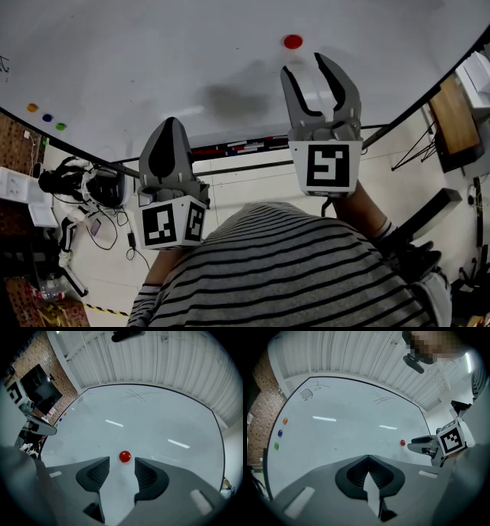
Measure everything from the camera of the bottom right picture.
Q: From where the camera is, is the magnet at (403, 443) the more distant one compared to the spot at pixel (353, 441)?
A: Yes
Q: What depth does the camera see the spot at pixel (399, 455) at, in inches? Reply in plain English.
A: The distance from the camera to the spot at pixel (399, 455) is 8.9 in.
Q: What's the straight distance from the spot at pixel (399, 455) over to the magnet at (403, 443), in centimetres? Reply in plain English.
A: The real-world distance between the spot at pixel (399, 455) and the magnet at (403, 443) is approximately 6.2 cm.
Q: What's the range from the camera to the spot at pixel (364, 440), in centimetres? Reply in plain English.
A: The estimated depth of the spot at pixel (364, 440) from the camera is 20.7 cm.
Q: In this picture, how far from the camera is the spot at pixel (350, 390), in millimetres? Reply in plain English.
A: From the viewpoint of this photo, the spot at pixel (350, 390) is 294 mm away.
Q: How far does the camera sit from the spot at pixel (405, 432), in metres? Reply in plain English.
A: The spot at pixel (405, 432) lies at roughly 0.298 m from the camera.
